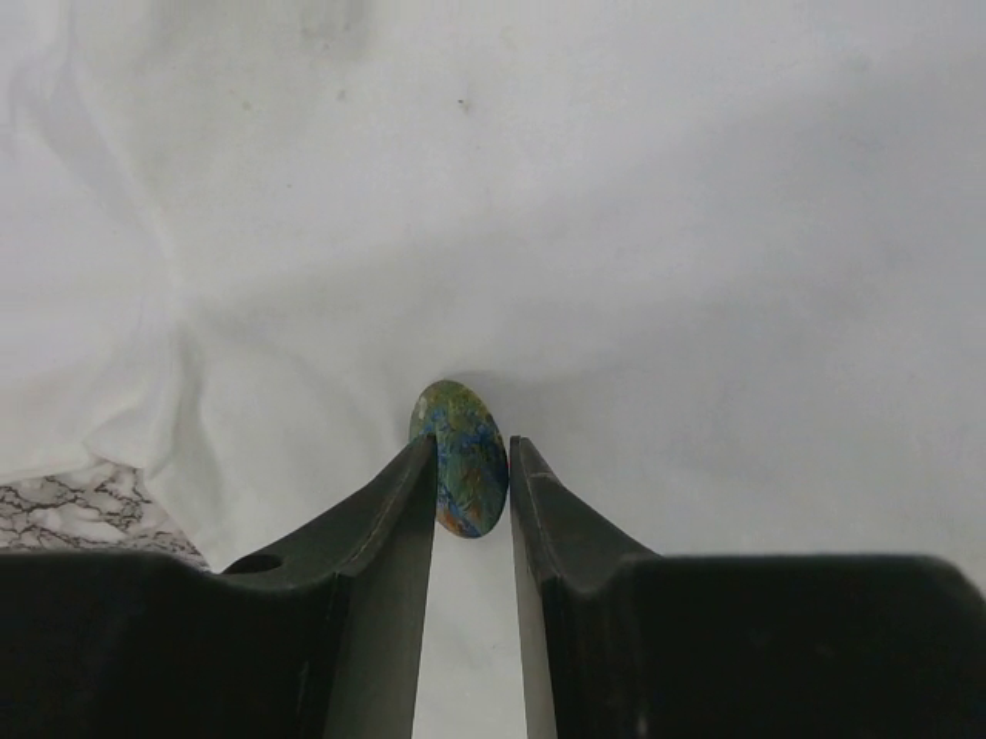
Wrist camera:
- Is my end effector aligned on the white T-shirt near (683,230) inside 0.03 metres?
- No.
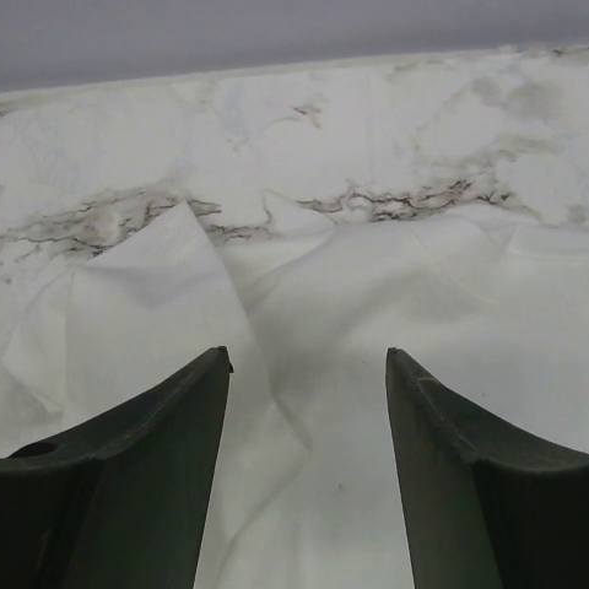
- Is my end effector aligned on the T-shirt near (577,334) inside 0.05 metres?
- No.
